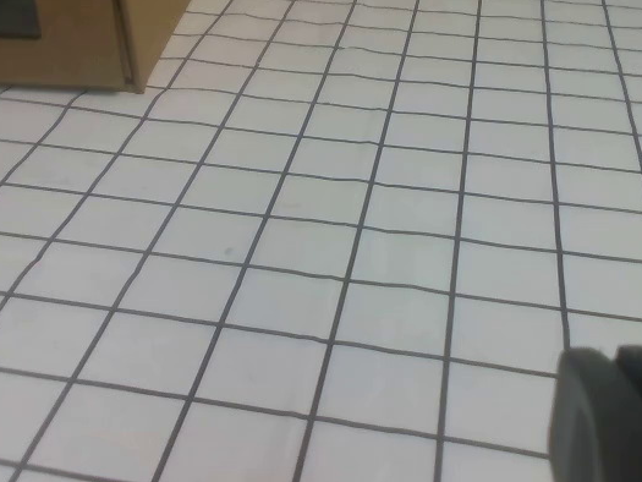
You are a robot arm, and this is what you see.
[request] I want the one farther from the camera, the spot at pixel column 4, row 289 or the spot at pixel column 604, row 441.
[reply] The spot at pixel column 4, row 289.
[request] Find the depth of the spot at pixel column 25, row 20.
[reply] 43.3 cm.
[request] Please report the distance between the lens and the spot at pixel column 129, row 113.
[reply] 44.0 cm.
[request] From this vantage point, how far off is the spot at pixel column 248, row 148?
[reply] 41.1 cm.
